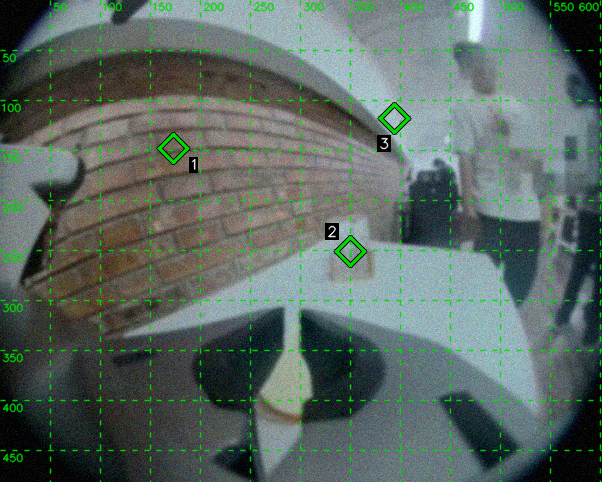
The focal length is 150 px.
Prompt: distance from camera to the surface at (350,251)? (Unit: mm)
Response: ~327 mm.

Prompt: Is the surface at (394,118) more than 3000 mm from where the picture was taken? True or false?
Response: False.

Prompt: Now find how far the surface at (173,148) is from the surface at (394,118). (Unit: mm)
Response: ~2076 mm.

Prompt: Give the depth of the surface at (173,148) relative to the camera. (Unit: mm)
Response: ~234 mm.

